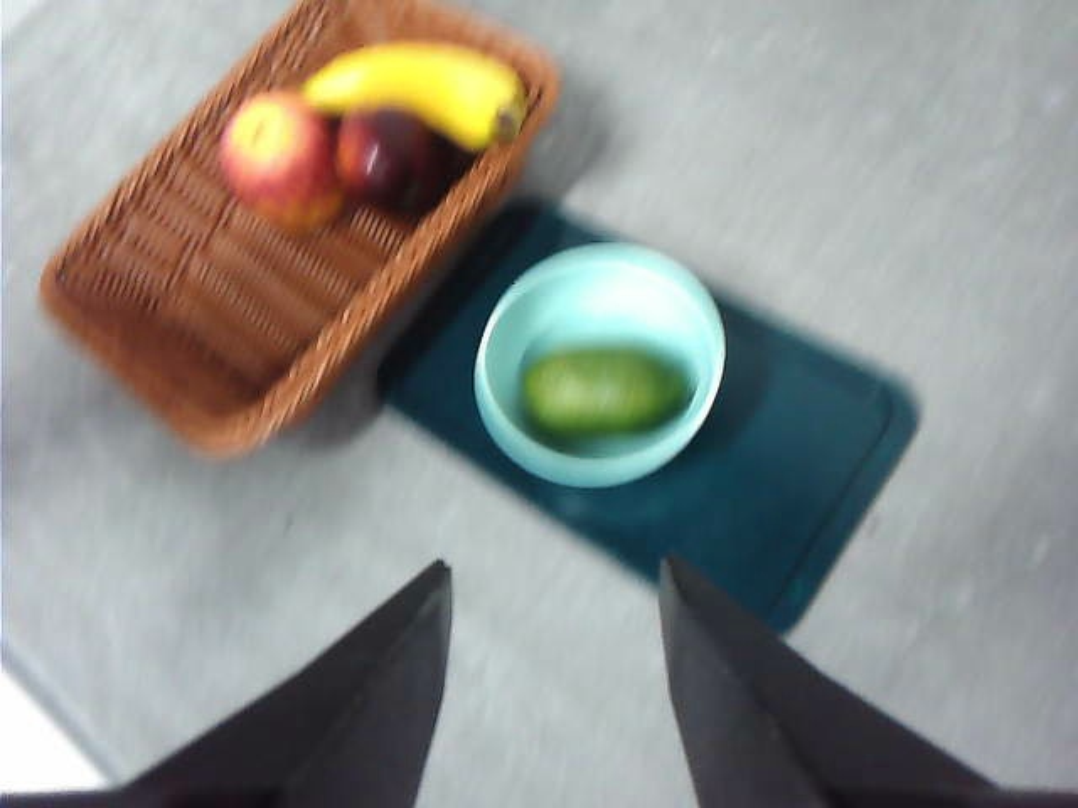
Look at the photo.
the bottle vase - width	not in view
